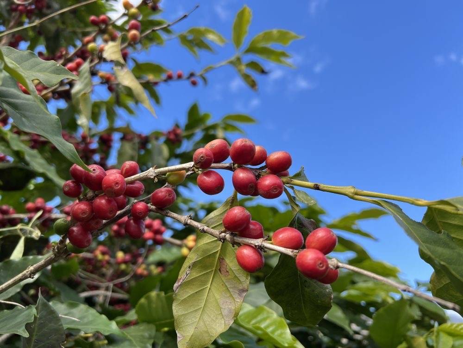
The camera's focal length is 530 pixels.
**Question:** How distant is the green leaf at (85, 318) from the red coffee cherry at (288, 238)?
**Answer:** 17.6 cm

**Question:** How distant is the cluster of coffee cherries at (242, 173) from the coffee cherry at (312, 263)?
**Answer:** 6.5 cm

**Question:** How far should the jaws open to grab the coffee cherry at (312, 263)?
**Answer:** 1.3 cm

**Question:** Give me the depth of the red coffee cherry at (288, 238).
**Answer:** 26.0 cm

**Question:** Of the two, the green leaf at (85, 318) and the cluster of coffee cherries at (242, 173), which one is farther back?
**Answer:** The green leaf

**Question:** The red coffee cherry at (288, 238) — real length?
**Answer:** 1.6 cm

